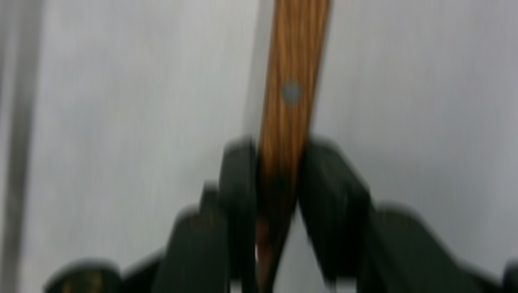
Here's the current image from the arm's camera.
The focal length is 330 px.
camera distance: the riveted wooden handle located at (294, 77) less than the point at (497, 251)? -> yes
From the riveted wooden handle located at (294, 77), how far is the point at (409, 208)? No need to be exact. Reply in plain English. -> About 60 mm, straight-line.
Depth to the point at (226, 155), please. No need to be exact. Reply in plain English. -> It's about 87 mm away.
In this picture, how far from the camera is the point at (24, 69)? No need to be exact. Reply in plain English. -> 105 mm.
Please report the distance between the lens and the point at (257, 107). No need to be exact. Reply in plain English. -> The depth is 104 mm.
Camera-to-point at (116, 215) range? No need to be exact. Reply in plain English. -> Roughly 111 mm.
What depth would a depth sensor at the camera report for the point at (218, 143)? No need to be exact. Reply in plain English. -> Maybe 106 mm.
